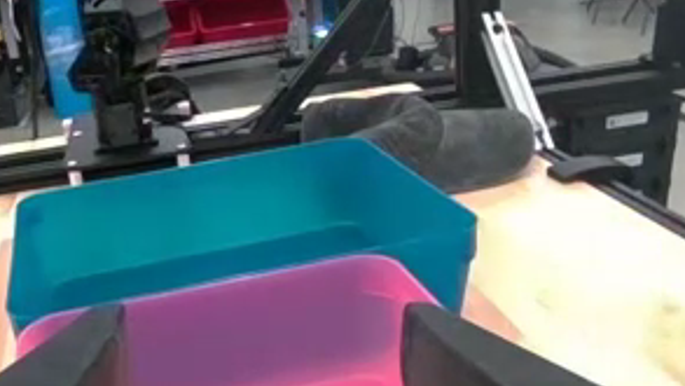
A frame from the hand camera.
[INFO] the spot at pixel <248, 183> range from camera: 54.5cm
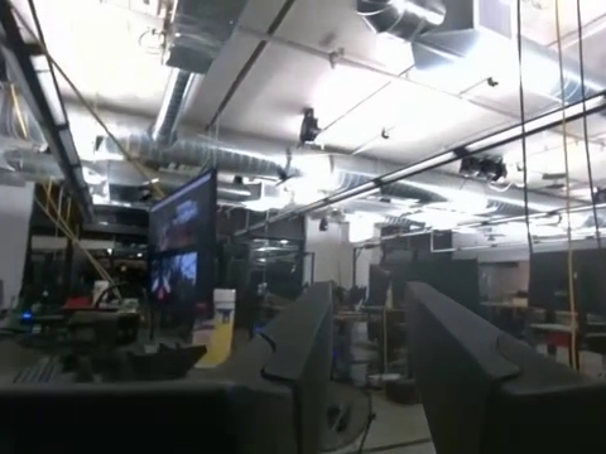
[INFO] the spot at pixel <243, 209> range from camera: 536.4cm
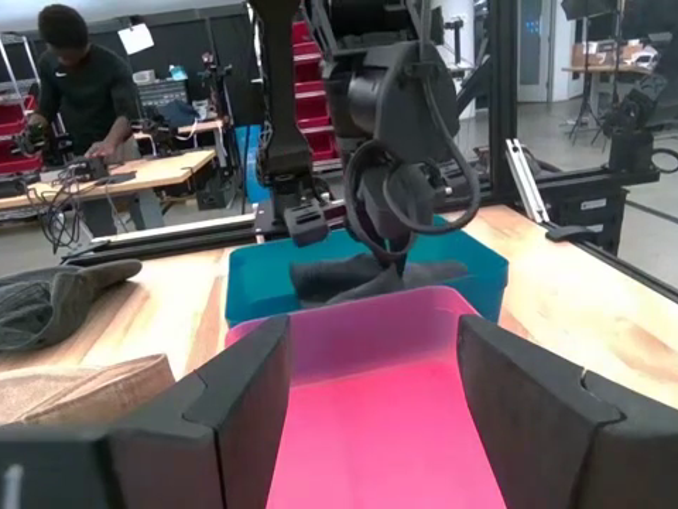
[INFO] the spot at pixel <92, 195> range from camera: 192.0cm
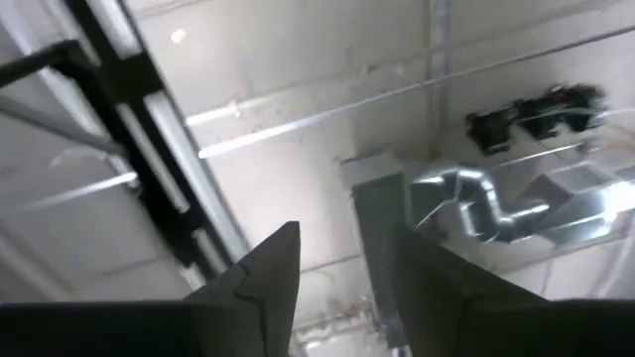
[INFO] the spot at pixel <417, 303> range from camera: 8.2cm
